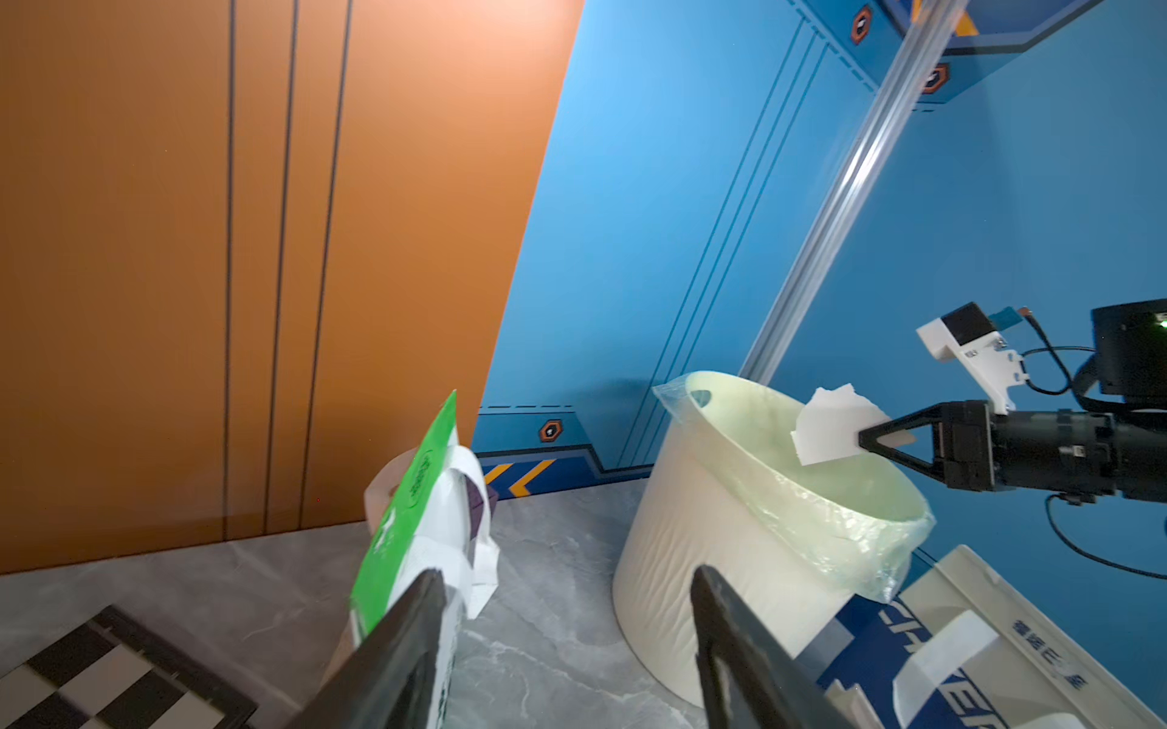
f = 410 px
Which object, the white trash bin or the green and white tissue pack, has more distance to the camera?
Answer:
white trash bin
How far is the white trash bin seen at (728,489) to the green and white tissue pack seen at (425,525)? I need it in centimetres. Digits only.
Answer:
27.3
